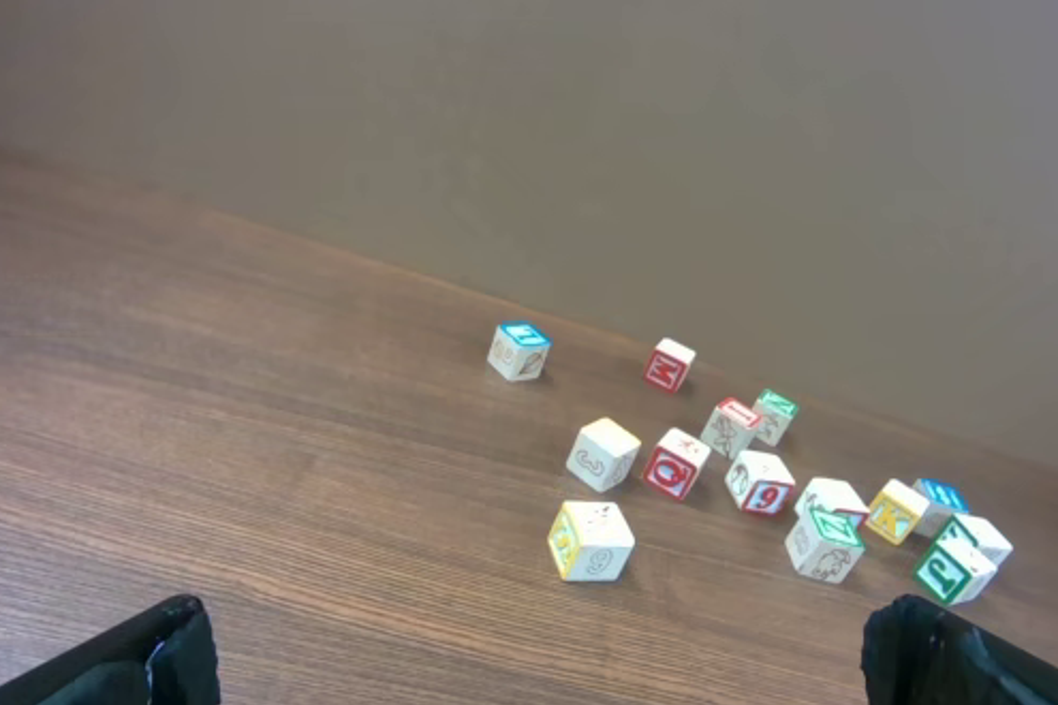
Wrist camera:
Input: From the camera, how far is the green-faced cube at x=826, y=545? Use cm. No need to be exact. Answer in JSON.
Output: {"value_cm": 41}
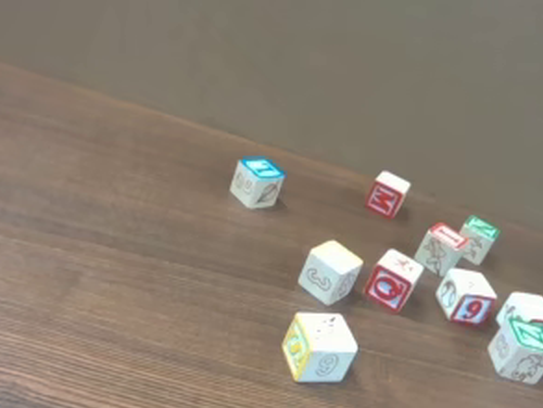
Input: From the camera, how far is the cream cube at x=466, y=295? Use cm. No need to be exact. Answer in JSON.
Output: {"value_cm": 44}
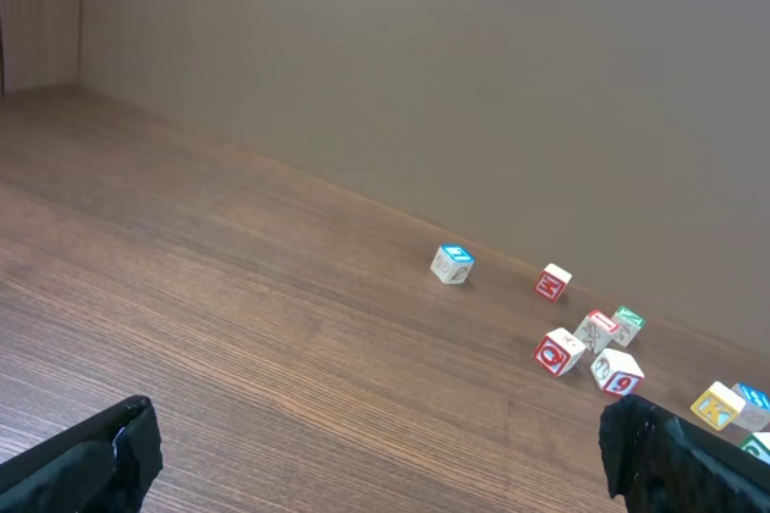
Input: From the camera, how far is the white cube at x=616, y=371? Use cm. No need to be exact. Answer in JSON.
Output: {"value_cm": 42}
